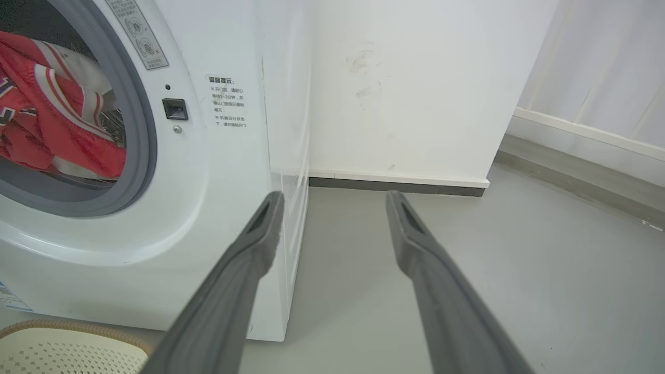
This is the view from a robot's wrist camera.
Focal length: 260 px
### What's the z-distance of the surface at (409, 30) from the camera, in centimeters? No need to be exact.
Approx. 72cm

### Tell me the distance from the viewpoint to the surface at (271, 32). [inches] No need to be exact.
Approx. 10in

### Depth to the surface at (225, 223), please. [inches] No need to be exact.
Approx. 13in

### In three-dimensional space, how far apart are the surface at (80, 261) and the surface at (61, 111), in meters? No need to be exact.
Approx. 0.24m

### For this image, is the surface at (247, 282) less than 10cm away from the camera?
Yes

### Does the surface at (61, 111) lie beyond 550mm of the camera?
No

